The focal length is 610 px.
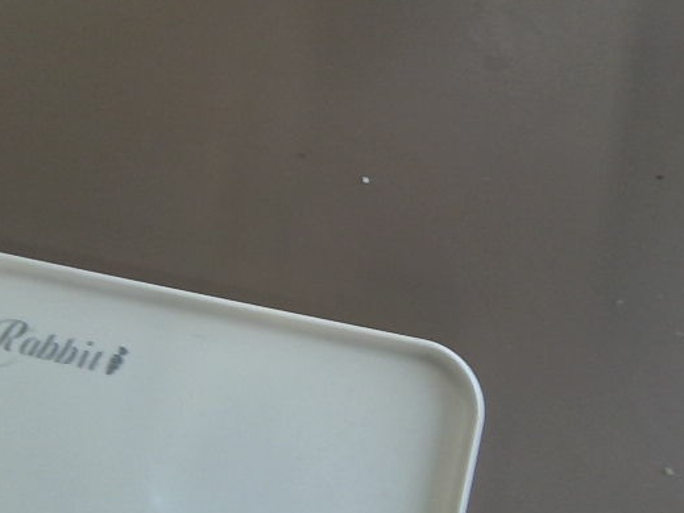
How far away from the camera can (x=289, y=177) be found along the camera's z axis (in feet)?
1.09

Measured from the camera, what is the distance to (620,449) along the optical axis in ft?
0.99

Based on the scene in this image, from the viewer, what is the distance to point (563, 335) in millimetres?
310

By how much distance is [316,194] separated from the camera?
32.9cm

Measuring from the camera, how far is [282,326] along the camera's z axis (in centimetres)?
32.3

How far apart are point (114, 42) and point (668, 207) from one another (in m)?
0.32

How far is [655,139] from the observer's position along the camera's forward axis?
12.32 inches

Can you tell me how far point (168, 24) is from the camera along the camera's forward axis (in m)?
0.35

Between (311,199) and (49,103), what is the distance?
16.5cm

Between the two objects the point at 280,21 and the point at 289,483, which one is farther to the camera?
the point at 280,21

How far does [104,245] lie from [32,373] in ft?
0.26

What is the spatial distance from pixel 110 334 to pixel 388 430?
0.521 ft

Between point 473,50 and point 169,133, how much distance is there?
0.17 meters

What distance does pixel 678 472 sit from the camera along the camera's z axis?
11.78 inches

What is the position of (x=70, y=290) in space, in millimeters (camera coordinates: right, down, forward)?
(-151, 19, 337)

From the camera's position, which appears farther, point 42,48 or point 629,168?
point 42,48

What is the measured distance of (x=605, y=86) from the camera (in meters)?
0.32

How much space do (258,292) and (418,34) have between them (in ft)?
0.54

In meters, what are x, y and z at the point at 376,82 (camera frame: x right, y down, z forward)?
(0.019, -0.095, 0.331)

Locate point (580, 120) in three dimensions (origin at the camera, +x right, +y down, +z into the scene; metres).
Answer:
(0.124, -0.071, 0.318)

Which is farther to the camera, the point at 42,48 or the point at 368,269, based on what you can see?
the point at 42,48
